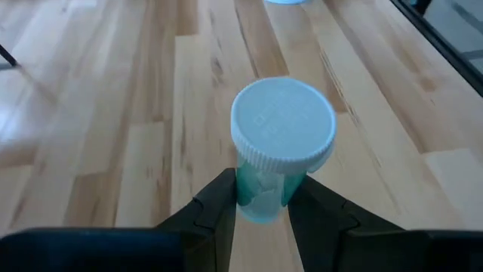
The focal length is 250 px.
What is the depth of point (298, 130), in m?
0.06
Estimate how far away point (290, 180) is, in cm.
7.6
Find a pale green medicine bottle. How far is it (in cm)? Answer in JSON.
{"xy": [284, 120], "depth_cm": 6.4}
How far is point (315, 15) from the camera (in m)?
0.35
